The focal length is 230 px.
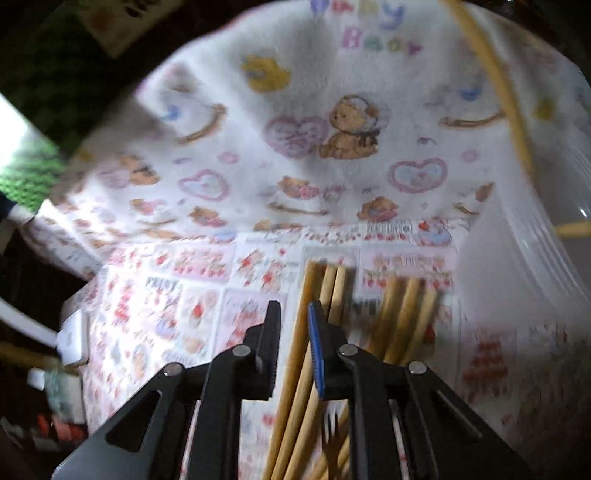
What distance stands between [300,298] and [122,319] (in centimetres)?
22.0

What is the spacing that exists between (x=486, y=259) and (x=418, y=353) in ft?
0.237

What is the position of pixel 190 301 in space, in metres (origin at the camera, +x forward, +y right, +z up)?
(0.183, -0.092, -0.047)

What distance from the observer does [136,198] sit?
0.147 meters

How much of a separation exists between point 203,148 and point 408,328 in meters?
0.159

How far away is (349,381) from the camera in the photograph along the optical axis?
0.210 feet

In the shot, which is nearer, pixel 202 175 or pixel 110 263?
pixel 202 175

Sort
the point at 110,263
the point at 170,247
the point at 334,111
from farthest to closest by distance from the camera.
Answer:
the point at 110,263
the point at 170,247
the point at 334,111

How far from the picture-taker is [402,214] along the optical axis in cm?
14.8

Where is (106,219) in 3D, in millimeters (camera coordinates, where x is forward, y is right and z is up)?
(175, -196, 31)

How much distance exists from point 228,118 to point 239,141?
1.5cm

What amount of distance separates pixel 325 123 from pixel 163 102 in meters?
0.075

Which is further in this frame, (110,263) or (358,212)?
(110,263)

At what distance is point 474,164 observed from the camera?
0.299 ft

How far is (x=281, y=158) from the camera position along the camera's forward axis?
11.0 cm

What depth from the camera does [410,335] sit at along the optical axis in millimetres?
121

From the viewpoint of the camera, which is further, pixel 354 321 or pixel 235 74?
pixel 354 321

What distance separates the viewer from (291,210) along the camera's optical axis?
0.158 meters

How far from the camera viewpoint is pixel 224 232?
19.6 cm

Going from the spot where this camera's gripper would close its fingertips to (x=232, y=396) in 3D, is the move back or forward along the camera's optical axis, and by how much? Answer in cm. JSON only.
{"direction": "back", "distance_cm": 7.7}

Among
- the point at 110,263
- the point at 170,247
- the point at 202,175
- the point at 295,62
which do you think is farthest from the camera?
the point at 110,263

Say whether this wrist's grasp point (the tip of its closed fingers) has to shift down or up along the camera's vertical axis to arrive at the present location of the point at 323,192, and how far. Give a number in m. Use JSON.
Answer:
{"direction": "up", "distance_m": 0.071}

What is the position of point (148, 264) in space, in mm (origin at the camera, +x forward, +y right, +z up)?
(220, -166, -18)

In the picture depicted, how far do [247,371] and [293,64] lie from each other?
11.0 centimetres

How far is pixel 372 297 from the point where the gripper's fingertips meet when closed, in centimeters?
5.3

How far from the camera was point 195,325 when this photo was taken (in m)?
0.172

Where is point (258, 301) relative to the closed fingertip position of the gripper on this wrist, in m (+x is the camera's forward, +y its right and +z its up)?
(0.036, -0.028, -0.002)
